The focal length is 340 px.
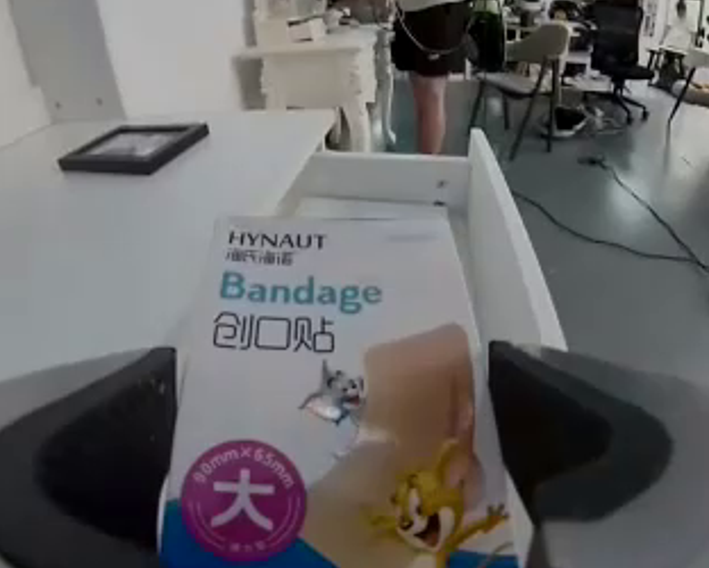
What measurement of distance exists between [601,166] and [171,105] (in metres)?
2.305

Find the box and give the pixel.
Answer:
(317, 357)

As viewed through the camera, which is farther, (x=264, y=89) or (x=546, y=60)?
(x=546, y=60)

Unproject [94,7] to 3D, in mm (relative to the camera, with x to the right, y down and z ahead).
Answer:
(-401, -392, 320)

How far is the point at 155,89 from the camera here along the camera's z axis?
0.729 m

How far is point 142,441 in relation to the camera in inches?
3.15

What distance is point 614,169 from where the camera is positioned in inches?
70.07

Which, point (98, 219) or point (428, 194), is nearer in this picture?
point (98, 219)

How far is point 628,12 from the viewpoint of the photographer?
6.205 ft

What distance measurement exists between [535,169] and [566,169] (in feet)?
0.679

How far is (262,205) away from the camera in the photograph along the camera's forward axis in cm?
25.5

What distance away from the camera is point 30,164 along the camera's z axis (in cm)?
33.3

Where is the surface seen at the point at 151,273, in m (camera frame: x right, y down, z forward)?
(-0.129, -0.001, 0.201)

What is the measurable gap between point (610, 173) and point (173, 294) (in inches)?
92.52

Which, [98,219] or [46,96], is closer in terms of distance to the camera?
[98,219]

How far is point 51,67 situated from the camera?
0.398 meters

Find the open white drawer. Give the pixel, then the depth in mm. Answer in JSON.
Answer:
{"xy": [403, 187], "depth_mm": 430}

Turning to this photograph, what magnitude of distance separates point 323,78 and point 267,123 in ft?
2.704

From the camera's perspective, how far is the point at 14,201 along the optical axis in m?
0.266
